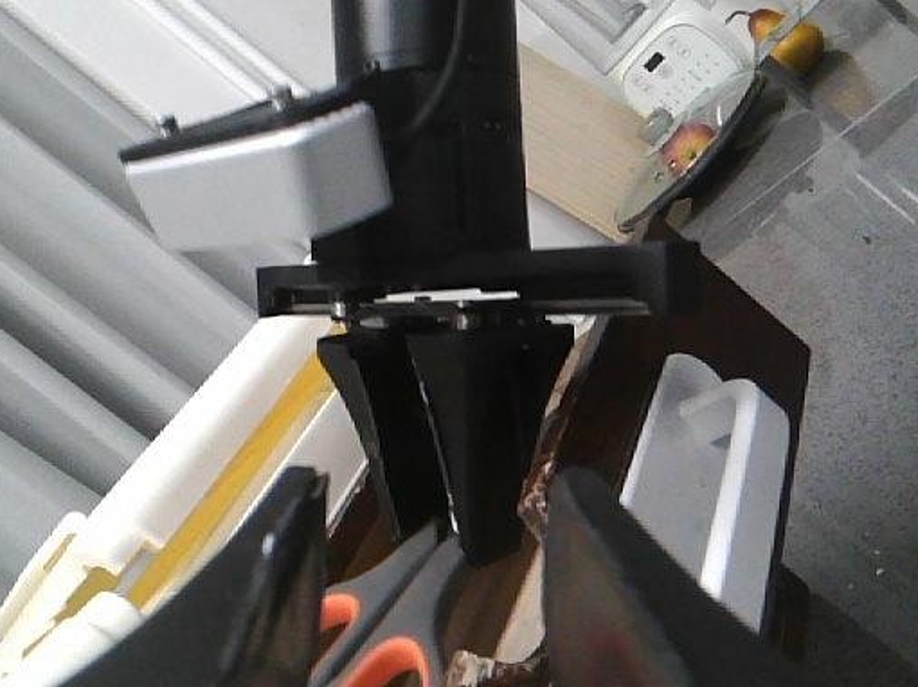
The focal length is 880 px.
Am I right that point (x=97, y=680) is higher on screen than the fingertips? No.
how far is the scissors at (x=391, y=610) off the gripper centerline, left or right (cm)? 1.0 cm left.
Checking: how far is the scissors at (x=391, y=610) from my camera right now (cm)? 24.7 cm.
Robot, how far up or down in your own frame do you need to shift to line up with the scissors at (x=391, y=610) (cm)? 10.1 cm down.
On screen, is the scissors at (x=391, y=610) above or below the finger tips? Below.
